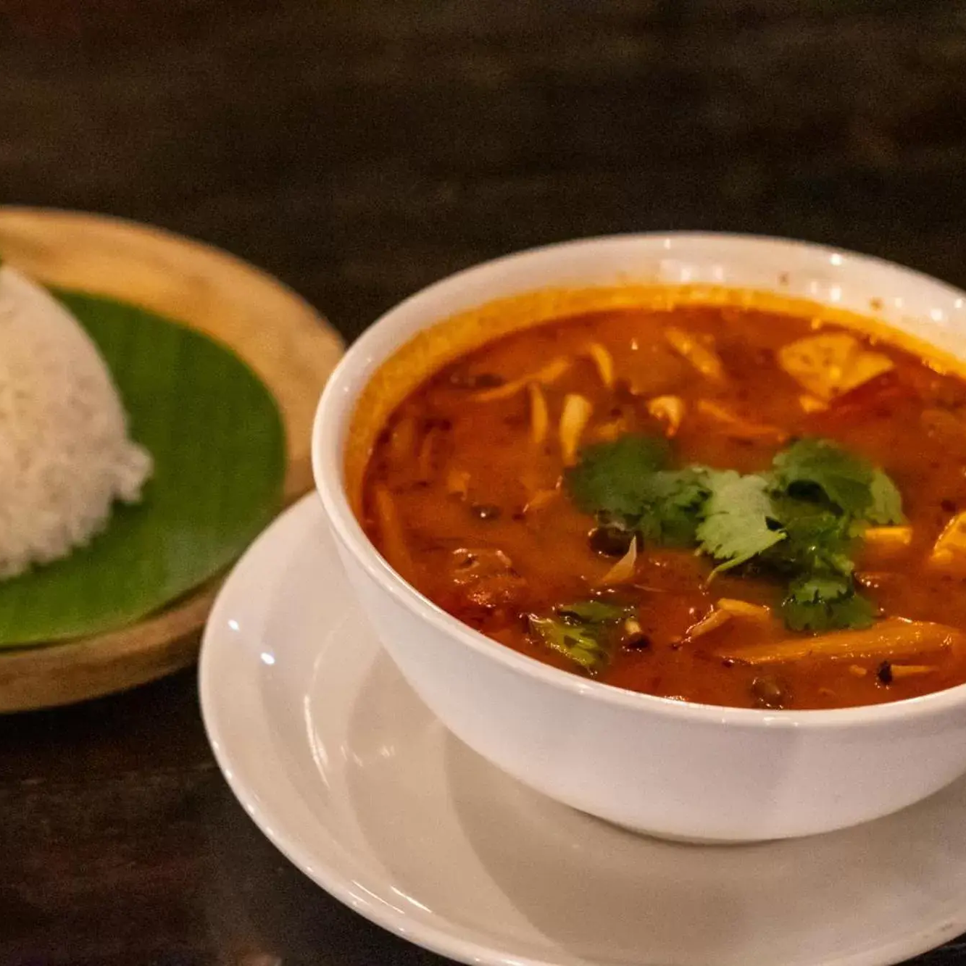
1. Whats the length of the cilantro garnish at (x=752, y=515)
around 6.4 cm
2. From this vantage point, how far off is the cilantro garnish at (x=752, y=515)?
Somewhere near 39.6 cm.
